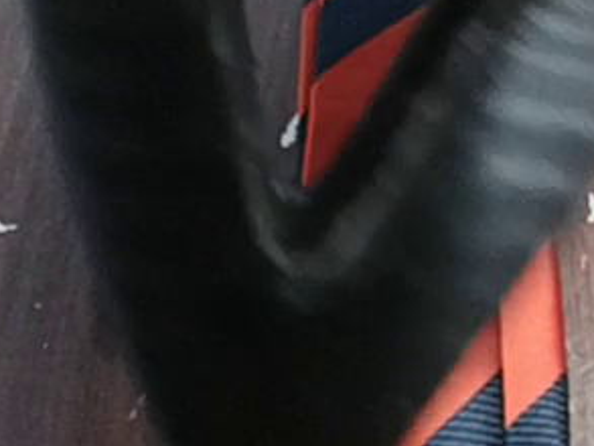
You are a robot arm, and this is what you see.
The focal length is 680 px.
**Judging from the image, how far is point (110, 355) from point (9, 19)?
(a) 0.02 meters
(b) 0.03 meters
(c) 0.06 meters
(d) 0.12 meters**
(d) 0.12 meters

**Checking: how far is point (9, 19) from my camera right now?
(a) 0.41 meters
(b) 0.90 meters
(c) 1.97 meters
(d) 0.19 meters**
(d) 0.19 meters

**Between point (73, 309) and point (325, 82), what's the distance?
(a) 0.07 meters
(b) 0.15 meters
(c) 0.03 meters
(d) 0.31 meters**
(a) 0.07 meters

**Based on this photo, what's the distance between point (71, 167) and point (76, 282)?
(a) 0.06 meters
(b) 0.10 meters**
(b) 0.10 meters

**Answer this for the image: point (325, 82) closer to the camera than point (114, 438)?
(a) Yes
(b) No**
(b) No

